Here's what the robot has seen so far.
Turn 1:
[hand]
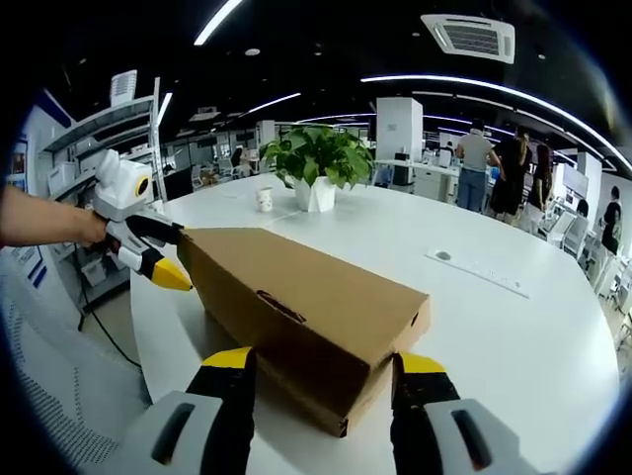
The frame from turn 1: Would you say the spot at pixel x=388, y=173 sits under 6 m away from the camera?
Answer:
yep
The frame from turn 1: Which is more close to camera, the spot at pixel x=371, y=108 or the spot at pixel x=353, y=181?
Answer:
The closer one is the spot at pixel x=353, y=181.
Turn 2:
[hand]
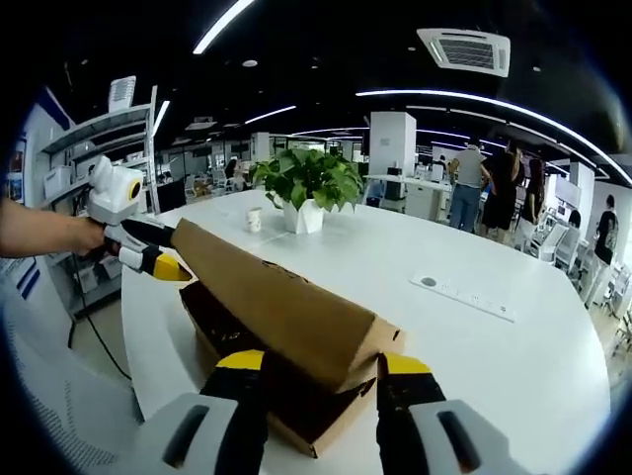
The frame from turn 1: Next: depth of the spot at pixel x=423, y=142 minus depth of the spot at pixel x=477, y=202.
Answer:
Roughly 2.67 m farther from the camera.
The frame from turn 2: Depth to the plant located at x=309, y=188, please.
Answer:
I'd estimate 0.62 m.
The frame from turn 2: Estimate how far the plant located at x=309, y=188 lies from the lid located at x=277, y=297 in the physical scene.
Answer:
Around 0.56 m.
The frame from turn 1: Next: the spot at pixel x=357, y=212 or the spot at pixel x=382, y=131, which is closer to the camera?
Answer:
The spot at pixel x=357, y=212 is nearer.
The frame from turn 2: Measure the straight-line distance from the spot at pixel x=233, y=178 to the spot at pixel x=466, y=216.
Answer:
roughly 4.96 m
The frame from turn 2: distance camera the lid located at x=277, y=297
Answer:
Roughly 0.11 m.
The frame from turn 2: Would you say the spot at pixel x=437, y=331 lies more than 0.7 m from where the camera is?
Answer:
nope
